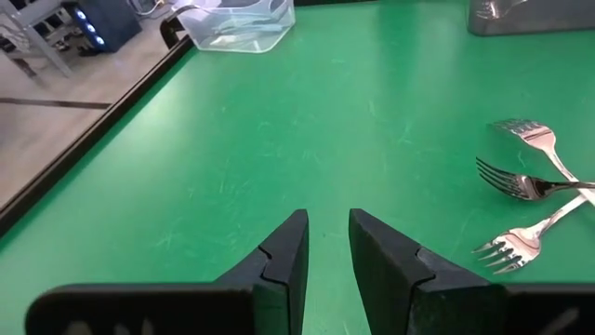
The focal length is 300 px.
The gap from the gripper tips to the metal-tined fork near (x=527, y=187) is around 22.5 centimeters.
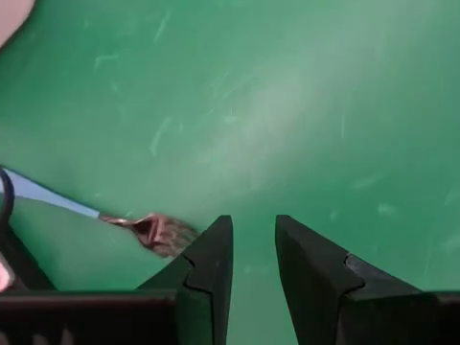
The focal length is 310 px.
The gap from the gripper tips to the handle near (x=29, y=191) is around 17.0 centimeters.
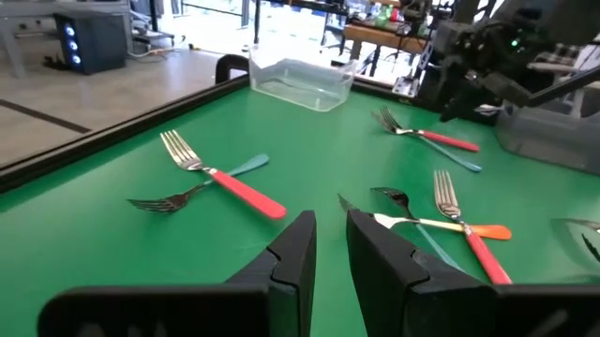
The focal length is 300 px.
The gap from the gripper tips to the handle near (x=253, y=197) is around 20.1 centimeters.
